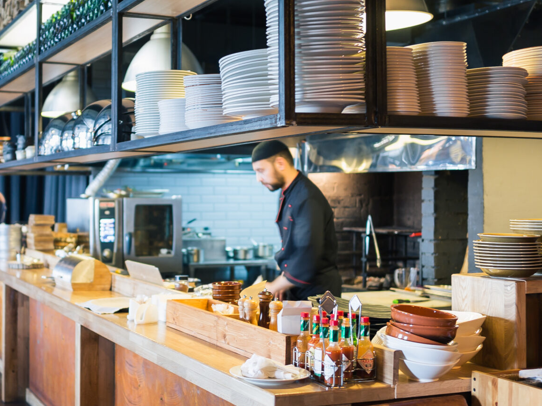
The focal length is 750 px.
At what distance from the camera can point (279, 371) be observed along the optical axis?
2337mm

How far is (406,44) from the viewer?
7086 mm

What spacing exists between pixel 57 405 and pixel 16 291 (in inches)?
48.2

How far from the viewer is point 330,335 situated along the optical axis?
2412 millimetres

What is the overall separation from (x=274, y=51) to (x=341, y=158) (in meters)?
4.50

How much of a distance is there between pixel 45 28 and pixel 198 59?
9.64 feet

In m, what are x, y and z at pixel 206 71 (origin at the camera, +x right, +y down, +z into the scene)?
(-0.74, -1.50, 8.51)

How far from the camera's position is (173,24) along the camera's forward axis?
392 cm

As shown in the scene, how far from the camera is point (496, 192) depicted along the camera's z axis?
19.5ft

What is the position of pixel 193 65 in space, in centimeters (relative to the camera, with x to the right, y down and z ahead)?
(-47, -83, 447)

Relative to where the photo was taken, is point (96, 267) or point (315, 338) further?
point (96, 267)

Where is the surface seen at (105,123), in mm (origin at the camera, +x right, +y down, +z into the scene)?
(-960, -462, 4228)

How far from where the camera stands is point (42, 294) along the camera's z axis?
14.5 ft

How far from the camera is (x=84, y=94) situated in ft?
17.7

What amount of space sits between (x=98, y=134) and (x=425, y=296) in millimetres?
2664

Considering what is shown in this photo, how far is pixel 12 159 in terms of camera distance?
259 inches

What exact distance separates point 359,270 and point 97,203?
2.93 m

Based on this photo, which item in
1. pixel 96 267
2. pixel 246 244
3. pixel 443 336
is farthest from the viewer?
pixel 246 244

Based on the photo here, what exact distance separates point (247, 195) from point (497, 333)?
780cm

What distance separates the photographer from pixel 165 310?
3.29m

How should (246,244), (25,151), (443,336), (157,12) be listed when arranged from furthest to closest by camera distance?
1. (246,244)
2. (25,151)
3. (157,12)
4. (443,336)

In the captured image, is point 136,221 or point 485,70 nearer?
point 485,70

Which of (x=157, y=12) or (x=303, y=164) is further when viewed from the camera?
(x=303, y=164)
